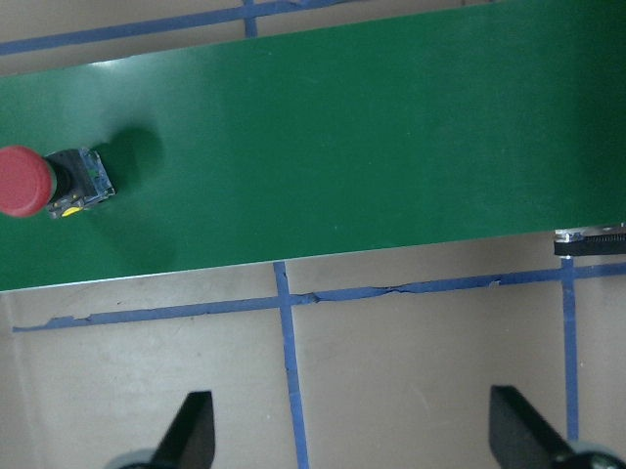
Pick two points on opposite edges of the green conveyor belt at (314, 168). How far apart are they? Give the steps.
Physical span ≈ 14.4 cm
Edge pixels: (300, 33), (324, 253)
Apparent span = sqrt((324 - 300)^2 + (253 - 33)^2) = 221 px
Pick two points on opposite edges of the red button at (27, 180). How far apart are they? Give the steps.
Physical span ≈ 3.9 cm
Edge pixels: (27, 149), (27, 216)
Apparent span = 216 - 149 = 67 px
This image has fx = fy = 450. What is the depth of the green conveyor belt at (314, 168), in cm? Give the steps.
Distance from the camera = focal length * physical span / apparent span = 450 * 14.4 / 221 = 29.3 cm
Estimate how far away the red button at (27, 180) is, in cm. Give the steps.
Distance from the camera = focal length * physical span / apparent span = 450 * 3.9 / 67 = 26.2 cm
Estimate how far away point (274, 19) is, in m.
0.360
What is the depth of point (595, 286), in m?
0.377
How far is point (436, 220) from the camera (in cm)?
30.4
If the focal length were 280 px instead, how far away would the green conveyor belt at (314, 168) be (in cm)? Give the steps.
Distance from the camera = focal length * physical span / apparent span = 280 * 14.4 / 221 = 18.2 cm
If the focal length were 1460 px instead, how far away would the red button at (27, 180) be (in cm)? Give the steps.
Distance from the camera = focal length * physical span / apparent span = 1460 * 3.9 / 67 = 85.0 cm
